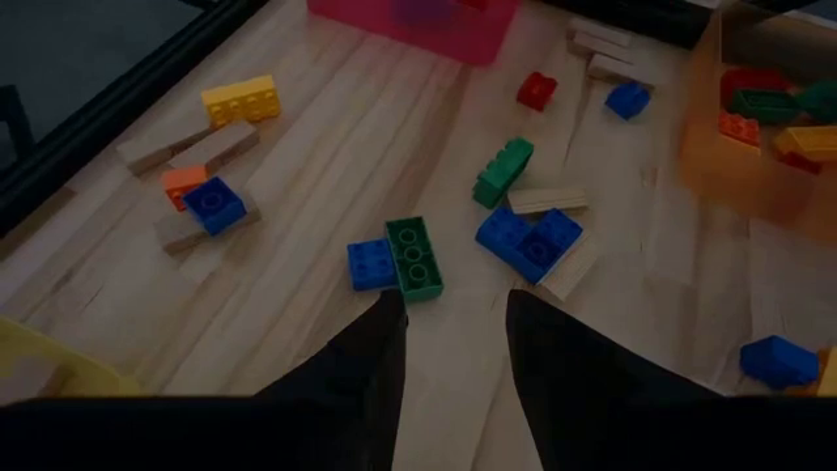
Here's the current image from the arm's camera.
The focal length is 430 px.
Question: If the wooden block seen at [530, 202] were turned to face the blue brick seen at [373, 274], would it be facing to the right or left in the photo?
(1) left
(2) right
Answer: (1) left

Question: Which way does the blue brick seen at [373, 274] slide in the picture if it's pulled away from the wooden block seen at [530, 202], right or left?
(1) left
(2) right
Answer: (1) left

